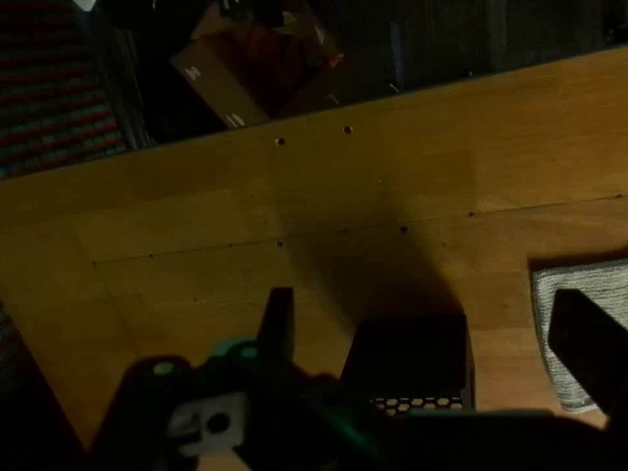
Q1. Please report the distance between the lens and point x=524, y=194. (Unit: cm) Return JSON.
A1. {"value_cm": 50.0}

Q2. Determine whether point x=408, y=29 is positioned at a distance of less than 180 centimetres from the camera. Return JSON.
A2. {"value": true}

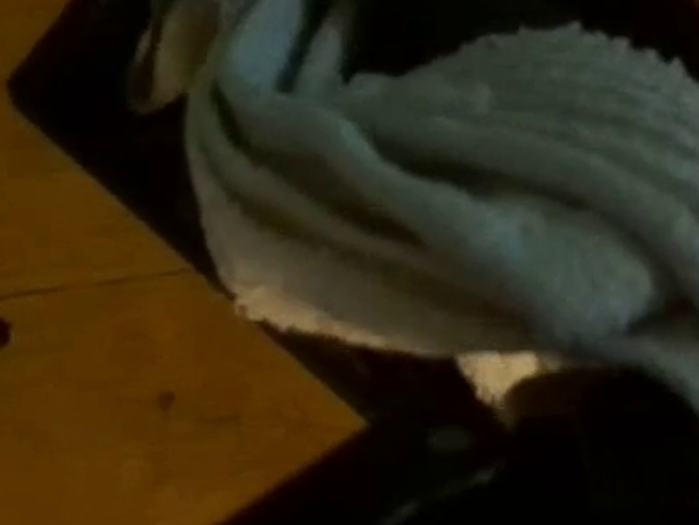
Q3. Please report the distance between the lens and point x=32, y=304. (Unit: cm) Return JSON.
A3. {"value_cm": 34.5}

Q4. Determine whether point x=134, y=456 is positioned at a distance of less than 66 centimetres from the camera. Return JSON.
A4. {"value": true}

